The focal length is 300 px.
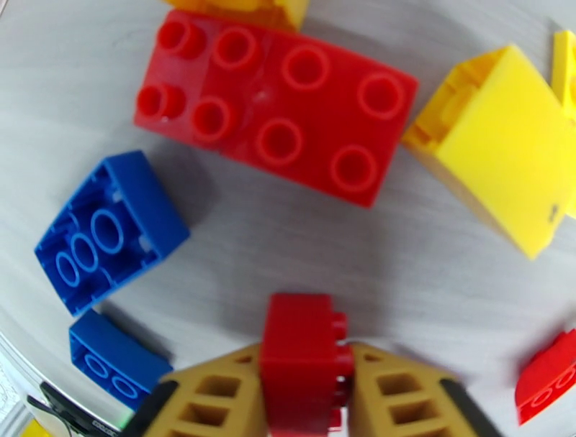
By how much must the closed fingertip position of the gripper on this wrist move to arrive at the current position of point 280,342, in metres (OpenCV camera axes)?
(-0.008, -0.015, -0.021)

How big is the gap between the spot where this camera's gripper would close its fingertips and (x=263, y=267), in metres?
0.033

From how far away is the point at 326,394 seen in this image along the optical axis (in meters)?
0.065

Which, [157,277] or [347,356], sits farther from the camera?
[157,277]

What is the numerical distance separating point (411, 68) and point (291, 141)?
43 mm

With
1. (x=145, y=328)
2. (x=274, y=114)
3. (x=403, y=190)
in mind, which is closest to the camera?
(x=274, y=114)

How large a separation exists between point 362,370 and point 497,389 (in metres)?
0.108

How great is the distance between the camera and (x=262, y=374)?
0.209 ft

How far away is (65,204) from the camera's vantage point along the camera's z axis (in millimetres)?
67

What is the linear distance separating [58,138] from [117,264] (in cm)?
6.1

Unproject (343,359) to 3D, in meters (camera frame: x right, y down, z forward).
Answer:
(0.010, 0.038, 0.068)

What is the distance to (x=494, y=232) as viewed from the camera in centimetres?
8.4

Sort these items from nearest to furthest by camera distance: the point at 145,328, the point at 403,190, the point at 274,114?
the point at 274,114 < the point at 403,190 < the point at 145,328

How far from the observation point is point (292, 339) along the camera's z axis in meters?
0.071

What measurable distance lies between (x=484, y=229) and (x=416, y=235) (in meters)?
0.025

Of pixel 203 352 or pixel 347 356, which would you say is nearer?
pixel 347 356

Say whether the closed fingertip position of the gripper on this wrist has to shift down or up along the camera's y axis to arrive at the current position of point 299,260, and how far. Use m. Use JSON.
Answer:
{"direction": "up", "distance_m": 0.033}

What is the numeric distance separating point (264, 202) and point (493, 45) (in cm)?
8.8

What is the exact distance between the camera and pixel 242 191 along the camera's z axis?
8.6 cm

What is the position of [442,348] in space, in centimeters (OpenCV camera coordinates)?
(5.5, 5.5, 9.8)

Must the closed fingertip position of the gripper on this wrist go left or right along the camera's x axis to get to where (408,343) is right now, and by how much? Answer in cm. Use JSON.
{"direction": "right", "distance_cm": 3.7}

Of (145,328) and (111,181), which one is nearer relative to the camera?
(111,181)

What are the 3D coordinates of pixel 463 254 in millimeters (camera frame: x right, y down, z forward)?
(53, 15, 87)

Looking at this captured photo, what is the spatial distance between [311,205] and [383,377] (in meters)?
0.052

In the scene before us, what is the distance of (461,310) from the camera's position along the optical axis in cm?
9.3

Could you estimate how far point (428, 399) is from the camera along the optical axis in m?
0.053

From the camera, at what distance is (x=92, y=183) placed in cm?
6.9
